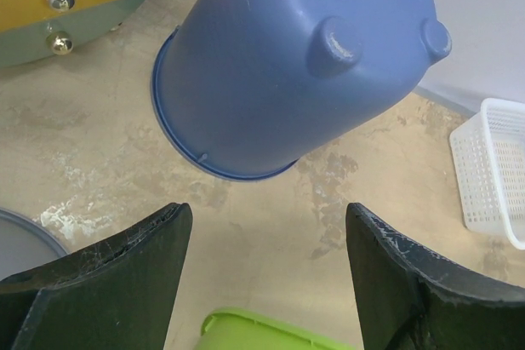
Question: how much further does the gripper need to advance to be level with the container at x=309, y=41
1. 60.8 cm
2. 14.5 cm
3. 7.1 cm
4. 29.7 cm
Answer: 2.

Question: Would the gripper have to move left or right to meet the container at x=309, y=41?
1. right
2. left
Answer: 1.

